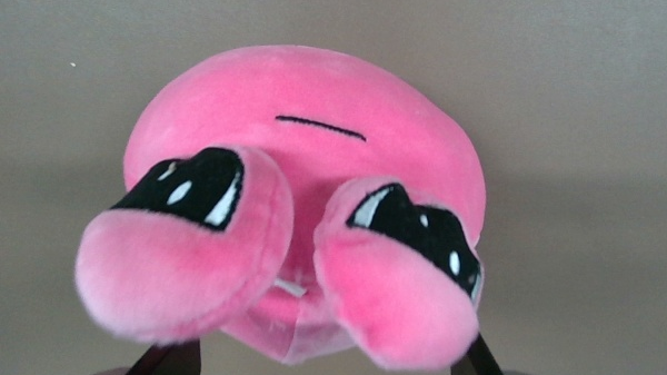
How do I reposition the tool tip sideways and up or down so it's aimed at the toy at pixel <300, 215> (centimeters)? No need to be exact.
I'd say 1 centimetre to the left and 5 centimetres up.

